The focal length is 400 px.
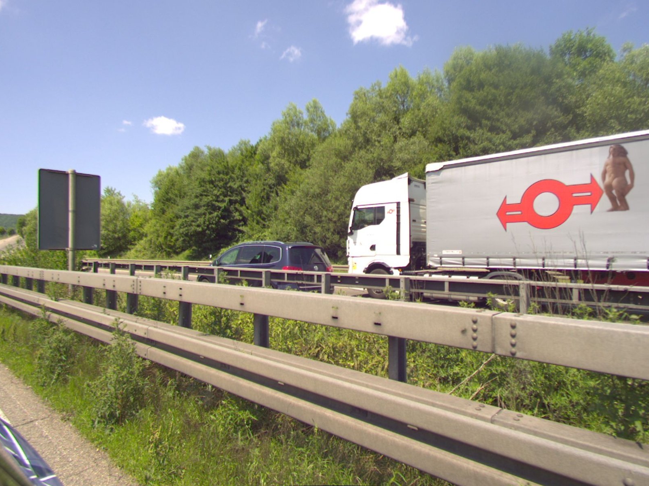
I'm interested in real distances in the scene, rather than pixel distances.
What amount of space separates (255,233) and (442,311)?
31.1 metres

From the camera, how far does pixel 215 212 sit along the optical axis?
43.2 meters

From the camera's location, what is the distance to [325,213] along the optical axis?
95.1 ft

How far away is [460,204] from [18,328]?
10610mm

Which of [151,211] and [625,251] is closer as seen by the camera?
[625,251]

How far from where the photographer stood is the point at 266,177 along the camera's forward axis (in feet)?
142

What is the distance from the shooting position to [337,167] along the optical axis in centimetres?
3081

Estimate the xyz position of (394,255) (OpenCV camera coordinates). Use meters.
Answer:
(2.15, 0.38, 12.33)

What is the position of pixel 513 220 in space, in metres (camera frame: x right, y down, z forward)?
(4.69, -0.54, 9.91)

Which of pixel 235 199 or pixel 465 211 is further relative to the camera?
pixel 235 199

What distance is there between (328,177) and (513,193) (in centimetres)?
2244

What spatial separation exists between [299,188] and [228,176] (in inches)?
629

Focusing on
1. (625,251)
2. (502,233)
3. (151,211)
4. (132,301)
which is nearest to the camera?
(132,301)

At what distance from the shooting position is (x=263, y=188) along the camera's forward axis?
41.8 meters

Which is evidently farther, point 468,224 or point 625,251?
point 468,224

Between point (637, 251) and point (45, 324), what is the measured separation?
11.5 meters

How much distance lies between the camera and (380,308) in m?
10.6

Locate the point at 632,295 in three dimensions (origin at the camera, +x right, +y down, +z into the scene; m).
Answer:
(2.64, 0.44, 3.39)

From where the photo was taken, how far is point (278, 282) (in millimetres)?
6593

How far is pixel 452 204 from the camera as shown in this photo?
11083mm

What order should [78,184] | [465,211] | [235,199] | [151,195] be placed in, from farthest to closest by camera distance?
[151,195] > [235,199] > [465,211] > [78,184]

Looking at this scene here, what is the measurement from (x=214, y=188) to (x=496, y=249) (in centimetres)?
3818

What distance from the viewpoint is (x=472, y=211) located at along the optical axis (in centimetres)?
1259
